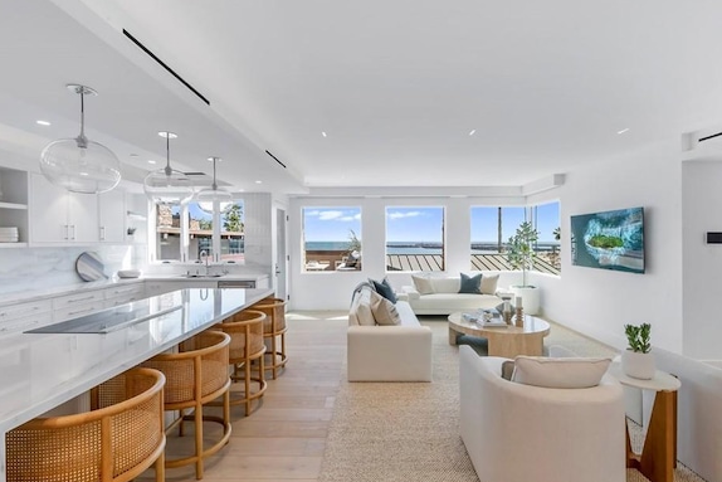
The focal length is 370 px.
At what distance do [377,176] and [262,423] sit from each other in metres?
4.56

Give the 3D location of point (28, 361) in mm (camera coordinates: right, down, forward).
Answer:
(-1483, 539, 1643)

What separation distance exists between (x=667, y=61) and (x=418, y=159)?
9.93 feet

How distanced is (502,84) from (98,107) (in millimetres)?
2816

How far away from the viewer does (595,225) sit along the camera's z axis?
530 centimetres

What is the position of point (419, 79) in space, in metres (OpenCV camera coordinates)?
(0.42, -1.15, 2.66)

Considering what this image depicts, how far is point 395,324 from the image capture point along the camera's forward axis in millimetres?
3997

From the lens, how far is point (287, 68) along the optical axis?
247cm

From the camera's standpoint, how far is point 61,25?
154 cm

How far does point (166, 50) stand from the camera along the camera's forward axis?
2.21 m

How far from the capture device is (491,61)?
94.0 inches

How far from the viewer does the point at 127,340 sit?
2.04m

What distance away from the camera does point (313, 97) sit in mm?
2980

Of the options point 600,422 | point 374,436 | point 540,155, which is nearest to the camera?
point 600,422

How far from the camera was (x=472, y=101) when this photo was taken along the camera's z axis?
3070 mm

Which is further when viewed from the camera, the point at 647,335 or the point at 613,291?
the point at 613,291

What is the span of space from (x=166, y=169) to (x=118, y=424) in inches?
90.9

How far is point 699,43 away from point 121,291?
660 cm

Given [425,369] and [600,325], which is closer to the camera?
[425,369]

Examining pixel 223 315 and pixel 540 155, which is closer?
pixel 223 315

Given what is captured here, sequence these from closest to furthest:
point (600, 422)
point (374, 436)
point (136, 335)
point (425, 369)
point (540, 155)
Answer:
point (600, 422) → point (136, 335) → point (374, 436) → point (425, 369) → point (540, 155)

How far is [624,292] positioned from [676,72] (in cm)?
318

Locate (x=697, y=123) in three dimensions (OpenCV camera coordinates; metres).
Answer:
(3.25, -1.13, 3.61)
